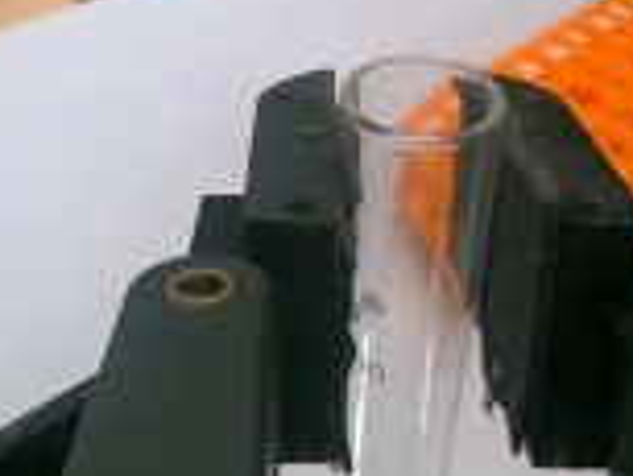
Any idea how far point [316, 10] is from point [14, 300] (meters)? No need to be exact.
roughly 0.25 m
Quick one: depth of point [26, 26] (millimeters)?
Around 434 mm.
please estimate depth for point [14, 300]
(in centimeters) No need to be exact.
It's 31 cm away.
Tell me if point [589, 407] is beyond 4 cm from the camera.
Yep.
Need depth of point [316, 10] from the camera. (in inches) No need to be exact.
It's 19 in away.
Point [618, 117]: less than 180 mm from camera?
Nope.
